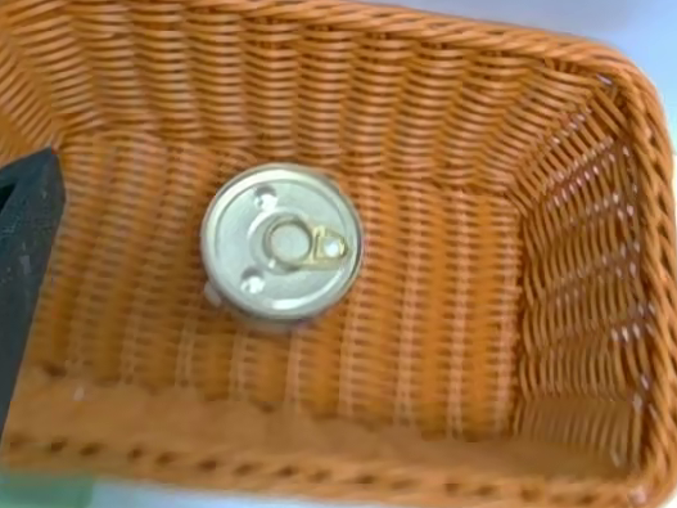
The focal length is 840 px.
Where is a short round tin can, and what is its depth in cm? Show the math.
Pixel: (283, 220)
Endpoints: (201, 243), (361, 243)
Size in pixels = 361 - 201 = 160 px
True size ~ 6.6 cm
Distance = focal length * true size / size in pixels = 840 * 6.6 / 160 = 34.6 cm
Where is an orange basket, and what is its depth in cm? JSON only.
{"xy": [478, 390], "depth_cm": 36.3}
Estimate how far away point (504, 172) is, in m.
0.397
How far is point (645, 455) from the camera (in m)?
0.287
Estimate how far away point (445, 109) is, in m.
0.375
